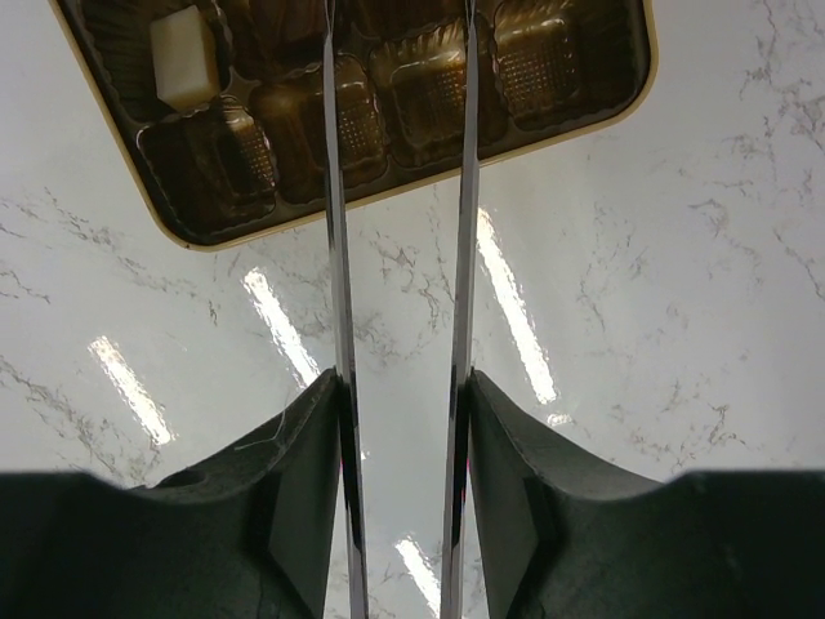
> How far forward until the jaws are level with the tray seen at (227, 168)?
4.4 inches
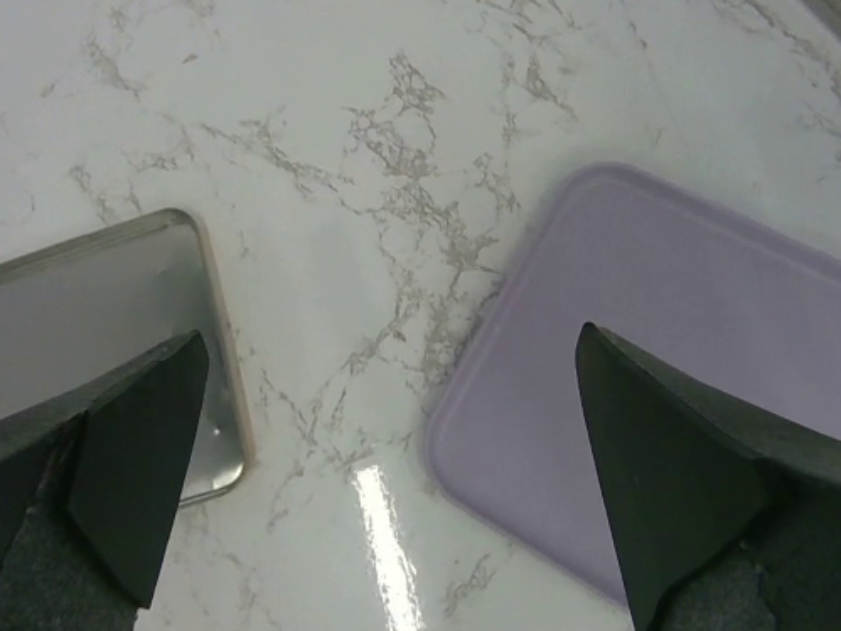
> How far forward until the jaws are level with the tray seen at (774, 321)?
5.1 inches
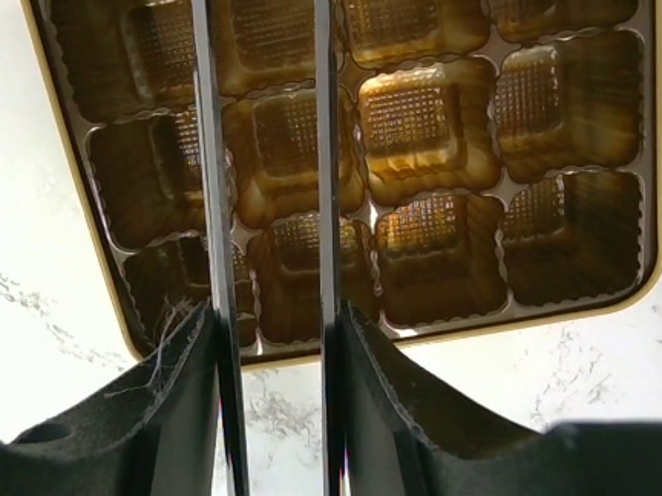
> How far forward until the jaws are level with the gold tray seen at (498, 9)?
3.4 inches
